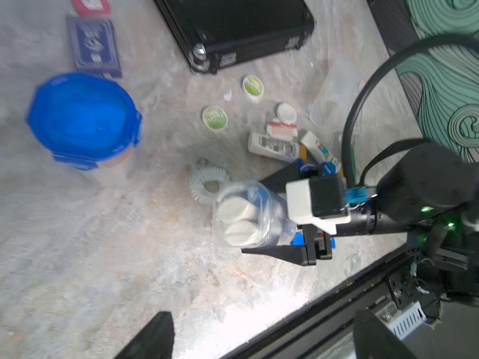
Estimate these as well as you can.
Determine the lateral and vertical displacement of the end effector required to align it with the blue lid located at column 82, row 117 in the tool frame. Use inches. 6.8 in left; 1.8 in up
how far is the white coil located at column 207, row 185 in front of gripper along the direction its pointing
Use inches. 11.5 in
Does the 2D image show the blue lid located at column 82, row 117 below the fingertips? No
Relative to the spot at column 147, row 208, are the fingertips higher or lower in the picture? Lower
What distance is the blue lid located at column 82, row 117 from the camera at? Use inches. 8.6 in
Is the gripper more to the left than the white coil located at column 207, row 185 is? No
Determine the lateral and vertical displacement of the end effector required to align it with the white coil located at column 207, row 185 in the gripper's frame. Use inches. 3.7 in left; 3.3 in down
